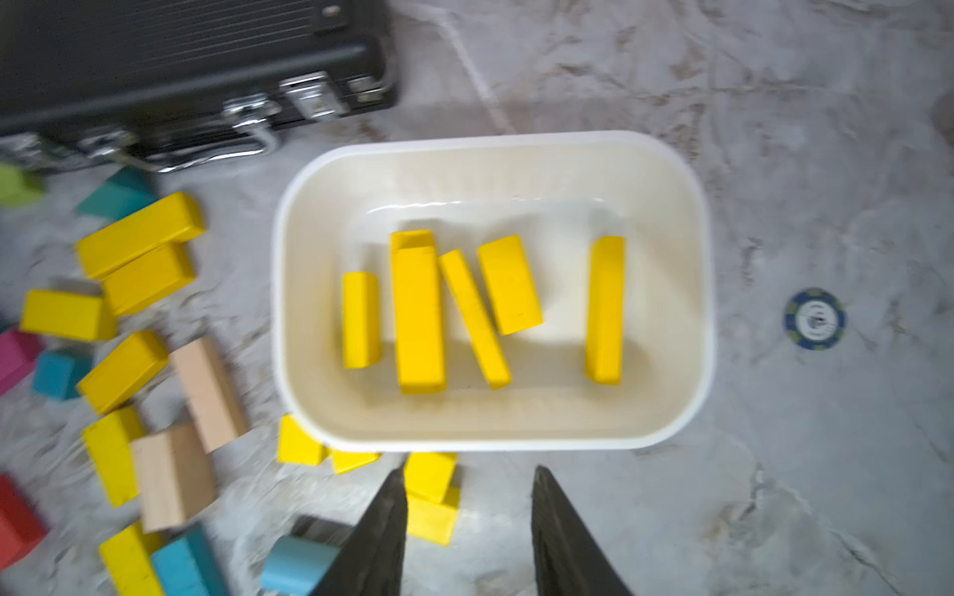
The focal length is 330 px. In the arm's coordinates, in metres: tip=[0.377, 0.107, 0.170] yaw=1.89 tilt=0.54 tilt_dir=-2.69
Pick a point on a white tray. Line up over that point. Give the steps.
White tray: at (491, 436)
Where the gripper would land: (487, 387)
Gap right in the image ≈ 0.004 m
Gap up in the image ≈ -0.016 m
Image right, in the arm's axes = (cos(yaw), sin(yaw)) = (cos(1.89), sin(1.89)) = (-0.314, 0.949)
Image up, in the arm's axes = (-sin(yaw), cos(yaw)) = (-0.949, -0.314)
Move = gap right · image right + gap up · image up = 0.004 · (-0.314, 0.949) + (-0.016) · (-0.949, -0.314) = (0.014, 0.009) m
Goal = tip + move = (0.377, 0.107) + (0.014, 0.009) = (0.391, 0.116) m
Distance to move = √(0.014² + 0.009²) = 0.017 m
Lined up before the move (within 0.02 m)? 0.017 < 0.02, so yes
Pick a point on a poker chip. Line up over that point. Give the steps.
Poker chip: at (815, 319)
Where the gripper would land: (487, 387)
Gap right in the image ≈ 0.231 m
Gap up in the image ≈ 0.048 m
Image right, in the arm's axes = (cos(yaw), sin(yaw)) = (cos(1.89), sin(1.89)) = (-0.314, 0.949)
Image up, in the arm's axes = (-sin(yaw), cos(yaw)) = (-0.949, -0.314)
Move = gap right · image right + gap up · image up = 0.231 · (-0.314, 0.949) + 0.048 · (-0.949, -0.314) = (-0.118, 0.204) m
Goal = tip + move = (0.377, 0.107) + (-0.118, 0.204) = (0.259, 0.311) m
Distance to move = √((-0.118)² + 0.204²) = 0.236 m
Lined up before the move (within 0.02 m)? 0.236 ≥ 0.02, so no
